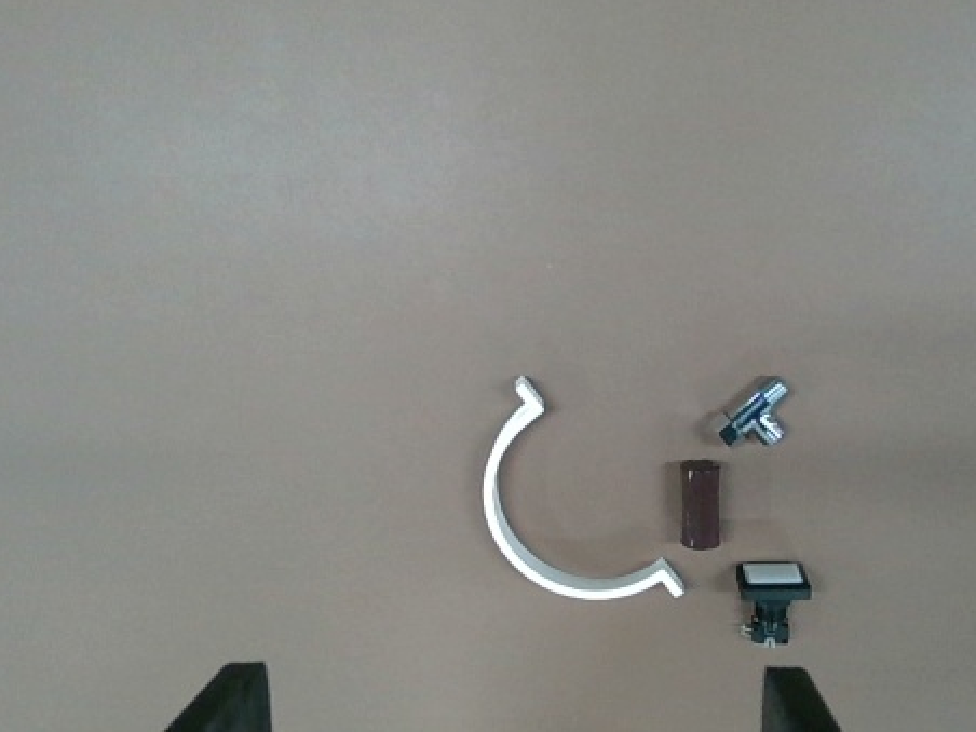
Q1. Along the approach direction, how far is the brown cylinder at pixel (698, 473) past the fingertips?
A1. around 43.6cm

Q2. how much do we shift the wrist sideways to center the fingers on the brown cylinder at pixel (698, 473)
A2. right: 10.3cm

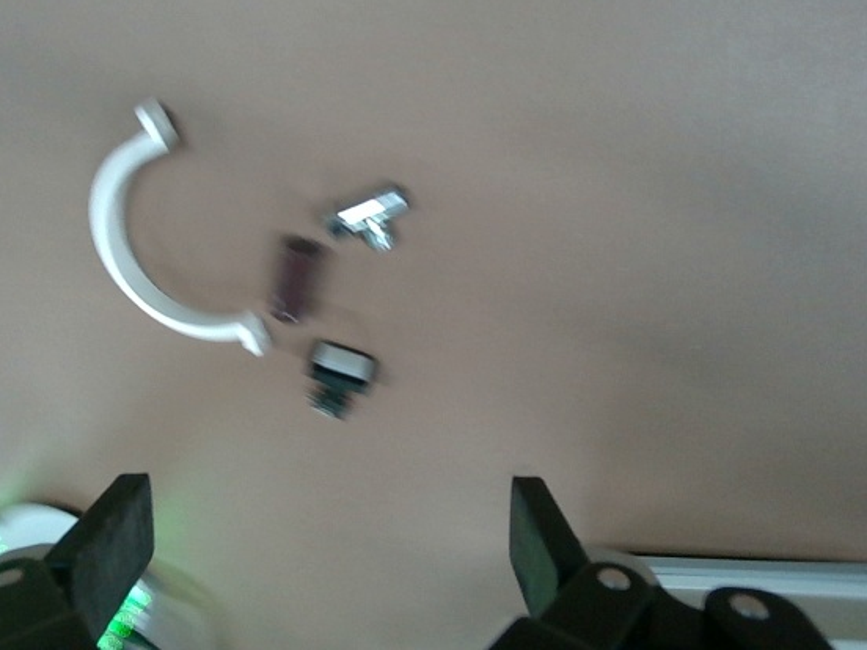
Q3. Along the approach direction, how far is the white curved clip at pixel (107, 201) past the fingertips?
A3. around 29.9cm

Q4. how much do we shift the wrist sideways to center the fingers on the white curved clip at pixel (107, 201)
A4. left: 18.6cm

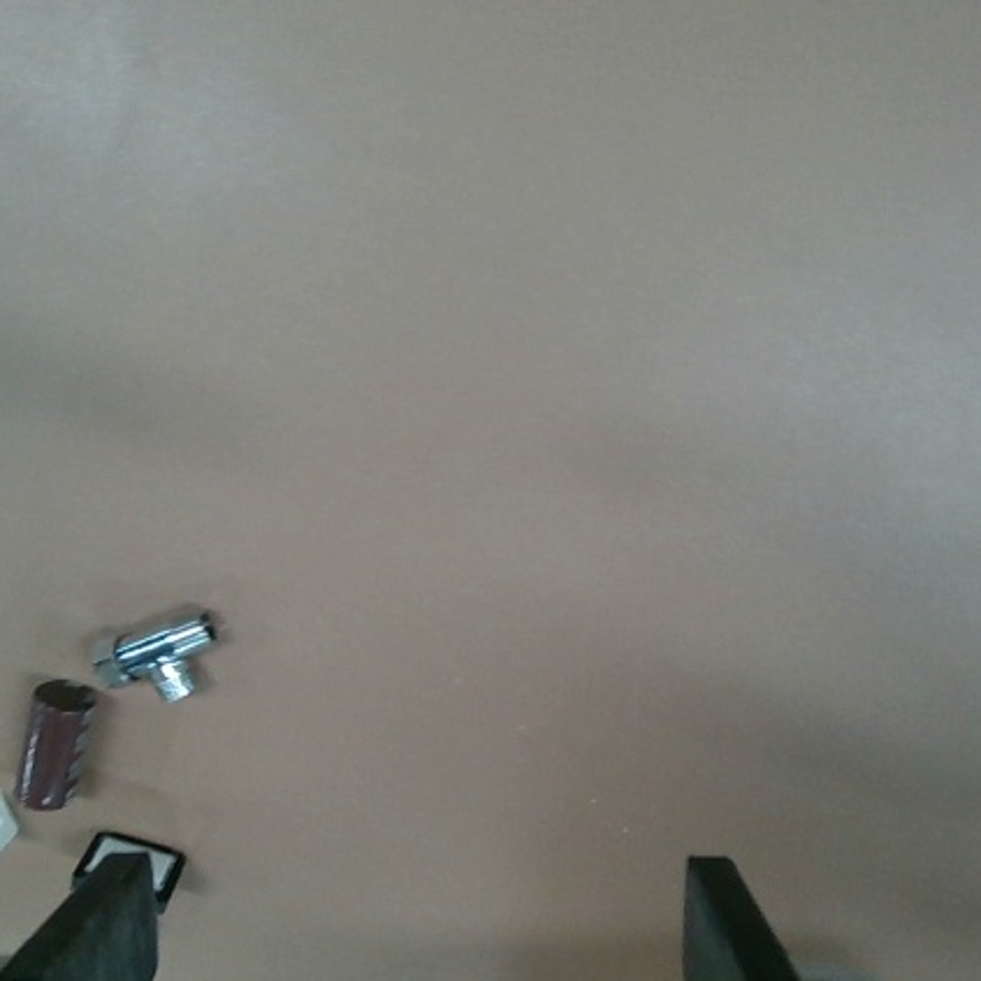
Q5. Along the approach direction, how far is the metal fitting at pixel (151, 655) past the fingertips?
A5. around 27.3cm

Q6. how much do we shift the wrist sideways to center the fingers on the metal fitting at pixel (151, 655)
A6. left: 14.8cm

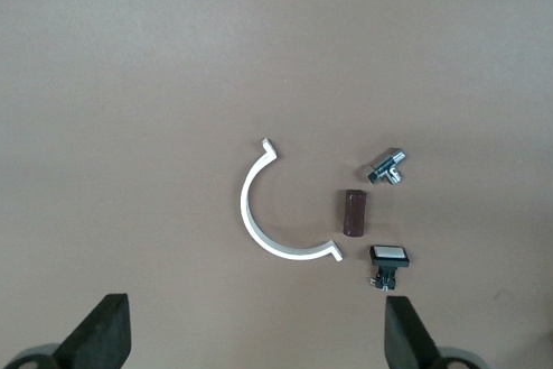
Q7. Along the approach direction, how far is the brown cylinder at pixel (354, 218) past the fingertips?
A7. around 42.8cm

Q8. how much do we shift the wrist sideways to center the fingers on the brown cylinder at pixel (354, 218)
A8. right: 10.5cm

